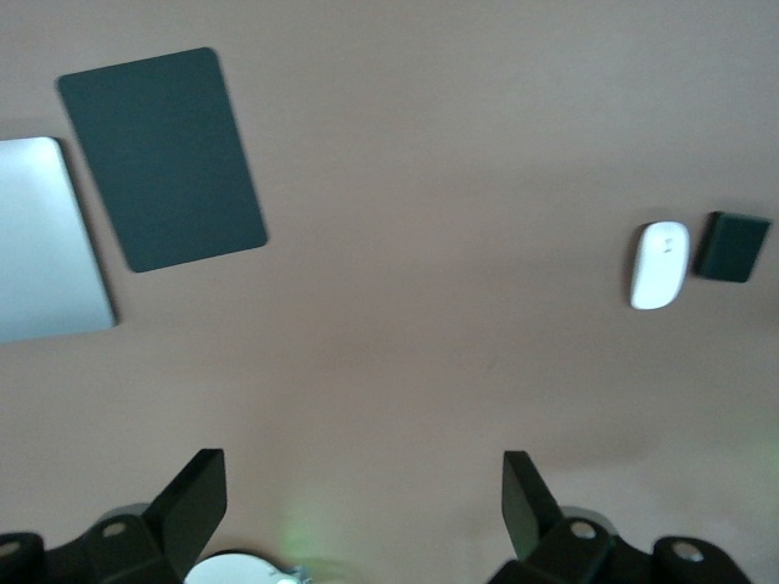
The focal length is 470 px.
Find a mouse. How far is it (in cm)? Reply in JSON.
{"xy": [660, 263], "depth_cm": 57.6}
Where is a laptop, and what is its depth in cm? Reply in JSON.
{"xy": [49, 241], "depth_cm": 50.5}
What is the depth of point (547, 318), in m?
0.61
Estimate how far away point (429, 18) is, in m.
0.49
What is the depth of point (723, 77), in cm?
54.1
